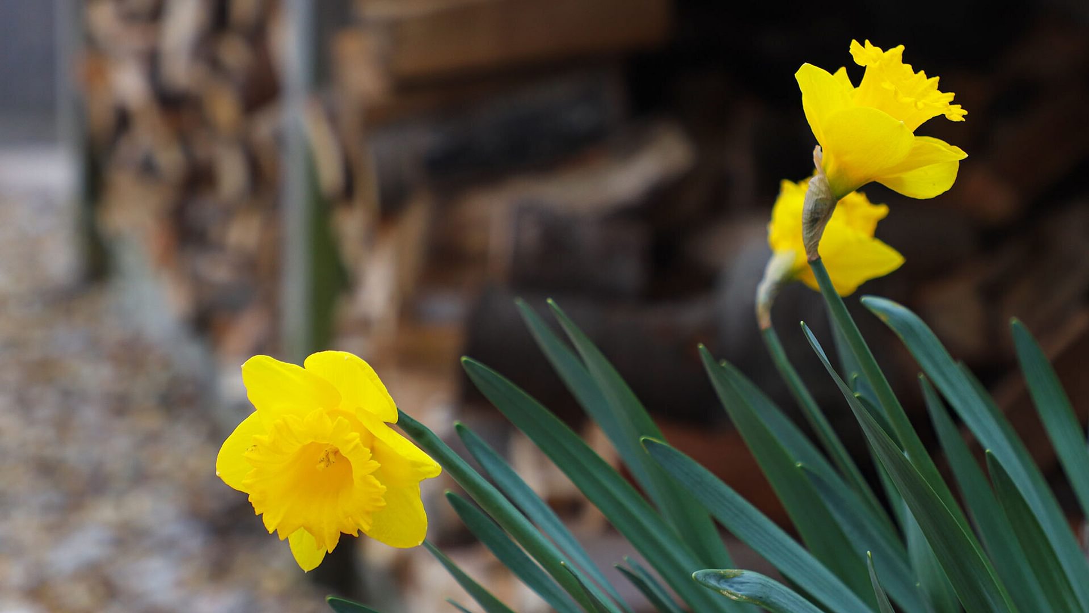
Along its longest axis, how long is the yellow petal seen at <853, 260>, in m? ~0.040 m
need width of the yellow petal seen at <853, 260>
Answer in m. ~0.024 m
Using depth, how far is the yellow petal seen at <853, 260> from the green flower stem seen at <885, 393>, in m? ~0.107 m
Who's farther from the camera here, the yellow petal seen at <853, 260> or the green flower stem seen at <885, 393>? the yellow petal
